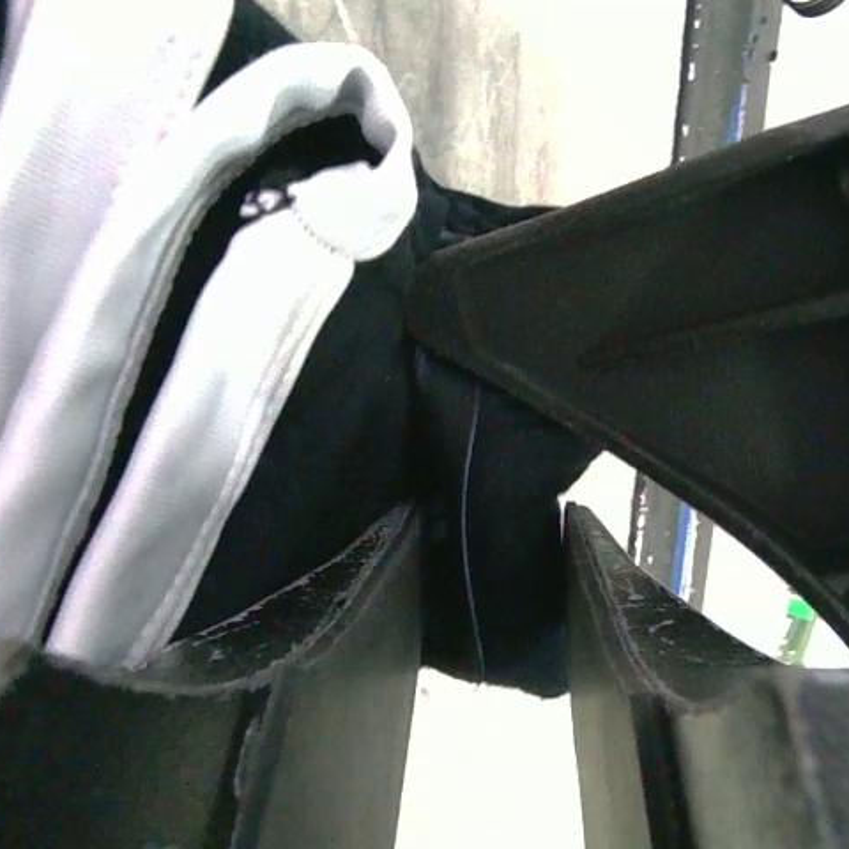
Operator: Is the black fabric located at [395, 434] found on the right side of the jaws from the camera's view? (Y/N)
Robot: N
